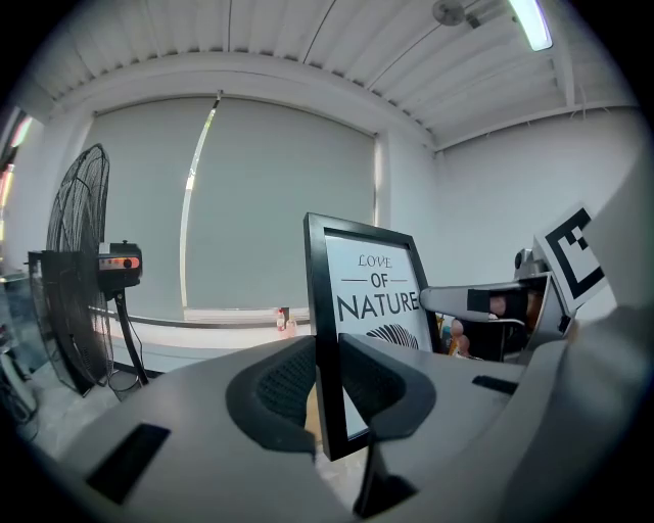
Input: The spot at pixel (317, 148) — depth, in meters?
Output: 1.392
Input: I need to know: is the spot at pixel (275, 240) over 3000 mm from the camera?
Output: Nope.
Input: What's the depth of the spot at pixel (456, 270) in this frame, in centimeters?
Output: 183.6
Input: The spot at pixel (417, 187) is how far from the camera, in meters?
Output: 1.745
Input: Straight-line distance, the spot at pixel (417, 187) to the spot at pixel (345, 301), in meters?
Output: 2.216
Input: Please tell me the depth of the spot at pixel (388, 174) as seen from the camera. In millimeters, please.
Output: 1554
